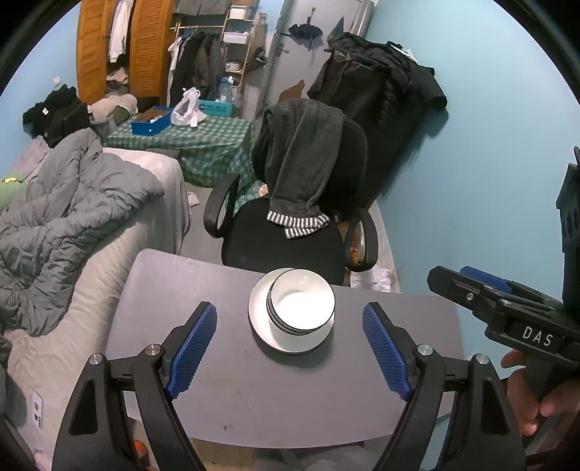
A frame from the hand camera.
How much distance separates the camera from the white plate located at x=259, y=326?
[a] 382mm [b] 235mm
a
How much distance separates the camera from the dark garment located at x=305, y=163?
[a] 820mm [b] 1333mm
a
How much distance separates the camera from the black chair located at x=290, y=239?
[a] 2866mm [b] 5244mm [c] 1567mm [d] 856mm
d
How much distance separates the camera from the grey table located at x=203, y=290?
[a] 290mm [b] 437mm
b
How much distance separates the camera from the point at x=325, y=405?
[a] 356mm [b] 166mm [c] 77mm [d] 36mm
a
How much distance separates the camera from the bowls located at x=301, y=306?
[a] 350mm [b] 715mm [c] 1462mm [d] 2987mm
a
